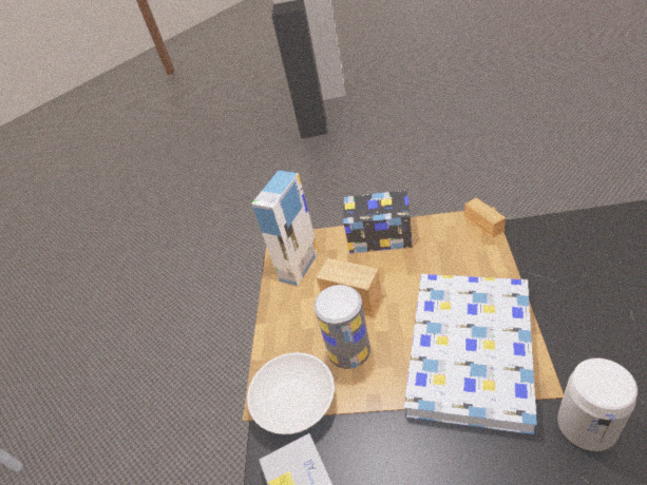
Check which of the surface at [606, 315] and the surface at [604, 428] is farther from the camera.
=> The surface at [606, 315]
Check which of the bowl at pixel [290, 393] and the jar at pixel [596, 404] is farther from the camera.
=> The bowl
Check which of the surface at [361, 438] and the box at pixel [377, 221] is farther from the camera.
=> The box at pixel [377, 221]
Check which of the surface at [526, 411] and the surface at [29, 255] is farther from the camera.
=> The surface at [29, 255]
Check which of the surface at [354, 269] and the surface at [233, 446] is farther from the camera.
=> The surface at [233, 446]
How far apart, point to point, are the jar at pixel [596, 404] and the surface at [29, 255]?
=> About 244.7 cm
